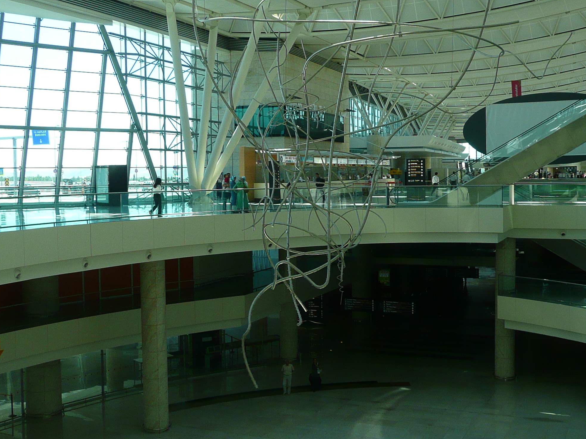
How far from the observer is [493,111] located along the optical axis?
25502mm

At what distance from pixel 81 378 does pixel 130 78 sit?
13.3 meters

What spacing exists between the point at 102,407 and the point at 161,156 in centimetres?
1393

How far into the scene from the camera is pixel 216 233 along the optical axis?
1801 centimetres

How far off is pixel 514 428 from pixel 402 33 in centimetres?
1687

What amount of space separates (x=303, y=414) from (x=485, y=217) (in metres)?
7.69

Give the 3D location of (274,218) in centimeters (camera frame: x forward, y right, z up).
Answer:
(288, -8, 0)

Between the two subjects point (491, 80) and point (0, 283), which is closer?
point (0, 283)

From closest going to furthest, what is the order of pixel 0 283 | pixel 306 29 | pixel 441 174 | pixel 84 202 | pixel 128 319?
pixel 0 283
pixel 84 202
pixel 128 319
pixel 306 29
pixel 441 174

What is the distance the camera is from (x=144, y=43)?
30.6m

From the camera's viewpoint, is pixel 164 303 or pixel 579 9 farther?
pixel 579 9

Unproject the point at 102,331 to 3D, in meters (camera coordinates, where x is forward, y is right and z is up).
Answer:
(19.31, -5.38, -3.18)

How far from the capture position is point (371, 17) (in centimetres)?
3178

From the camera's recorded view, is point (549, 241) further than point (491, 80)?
No

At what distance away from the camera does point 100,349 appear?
65.8ft

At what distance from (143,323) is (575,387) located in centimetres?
1329

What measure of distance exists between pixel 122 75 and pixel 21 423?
1558 cm

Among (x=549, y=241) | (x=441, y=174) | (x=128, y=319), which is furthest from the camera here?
(x=441, y=174)

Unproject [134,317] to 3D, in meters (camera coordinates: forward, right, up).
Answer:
(20.15, -4.68, -2.89)

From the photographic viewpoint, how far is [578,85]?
68581mm

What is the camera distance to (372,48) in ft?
118

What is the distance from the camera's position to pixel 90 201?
54.6 feet

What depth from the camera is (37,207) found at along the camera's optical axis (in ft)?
52.3
